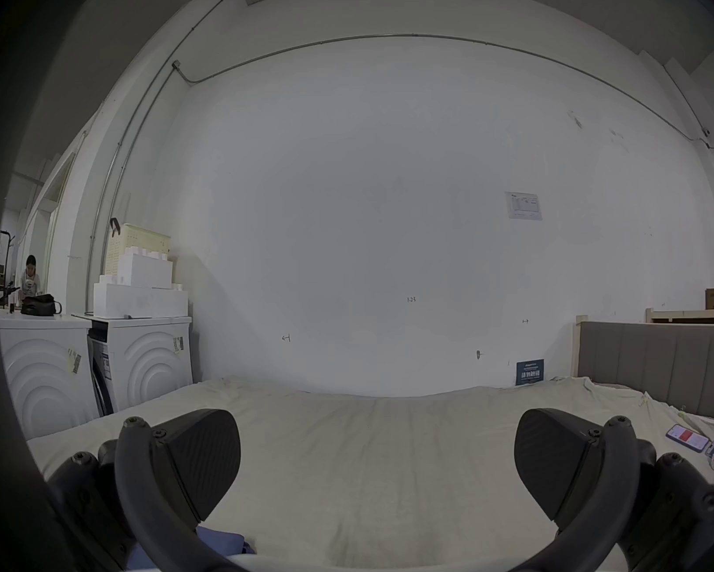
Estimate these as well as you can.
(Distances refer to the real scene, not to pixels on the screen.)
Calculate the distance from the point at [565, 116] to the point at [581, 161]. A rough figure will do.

~434 millimetres

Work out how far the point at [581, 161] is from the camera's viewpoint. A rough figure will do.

~1064 millimetres

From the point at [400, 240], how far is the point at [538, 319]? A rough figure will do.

~842 millimetres

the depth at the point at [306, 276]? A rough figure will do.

~1263 millimetres

